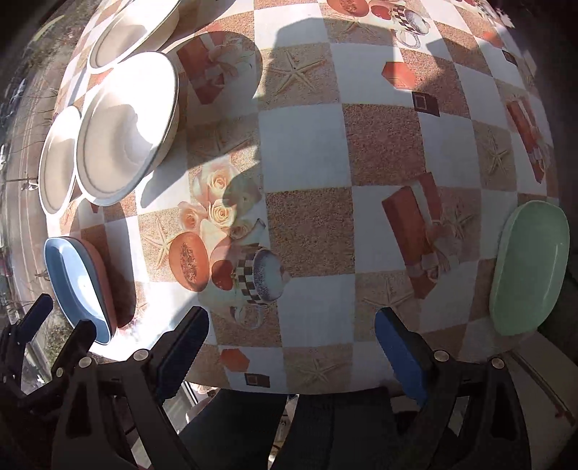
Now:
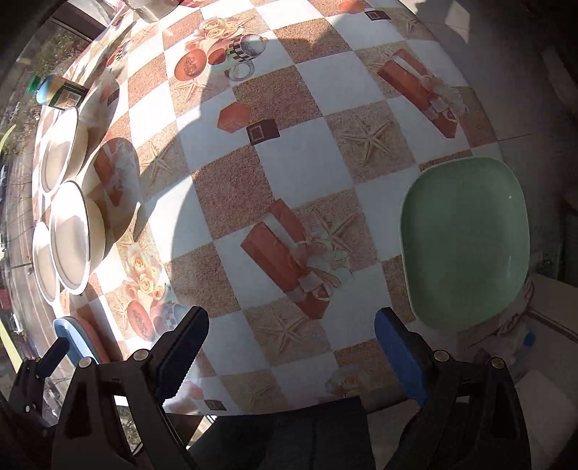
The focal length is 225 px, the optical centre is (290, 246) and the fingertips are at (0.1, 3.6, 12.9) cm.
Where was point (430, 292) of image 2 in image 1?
[507, 295]
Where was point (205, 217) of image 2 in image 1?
[349, 157]
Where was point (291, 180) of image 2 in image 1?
[442, 160]
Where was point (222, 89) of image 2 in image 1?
[389, 43]
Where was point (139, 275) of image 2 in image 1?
[215, 199]
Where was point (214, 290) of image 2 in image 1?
[330, 243]
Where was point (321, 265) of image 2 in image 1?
[443, 248]
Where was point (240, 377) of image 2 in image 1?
[309, 351]
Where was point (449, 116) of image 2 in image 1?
[541, 166]
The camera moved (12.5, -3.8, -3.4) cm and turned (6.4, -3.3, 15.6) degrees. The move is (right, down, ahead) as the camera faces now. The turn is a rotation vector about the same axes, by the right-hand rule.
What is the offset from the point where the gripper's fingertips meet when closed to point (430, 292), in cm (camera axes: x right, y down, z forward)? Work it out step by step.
Match in image 1: (507, 295)
Lens distortion: too large to triangulate
Depth by eye ~ 19.4 cm
Right of the camera ~ 14.4 cm
Down from the camera ~ 4.7 cm
From the fingertips = (right, down, depth) - fingertips = (14.4, 4.7, 19.4) - (0.1, 3.6, 12.9) = (14.3, 1.1, 6.5) cm
Would closing now pinch that exact spot? no
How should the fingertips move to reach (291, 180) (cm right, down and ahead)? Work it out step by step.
Match in image 1: (442, 160)
Lens distortion: too large to triangulate
Depth by eye ~ 19.8 cm
Right of the camera ~ 0.1 cm
Down from the camera ~ -6.0 cm
From the fingertips = (right, down, depth) - fingertips = (0.1, -6.0, 19.8) - (0.1, 3.6, 12.9) = (0.0, -9.6, 6.9) cm
Would closing now pinch that exact spot? no
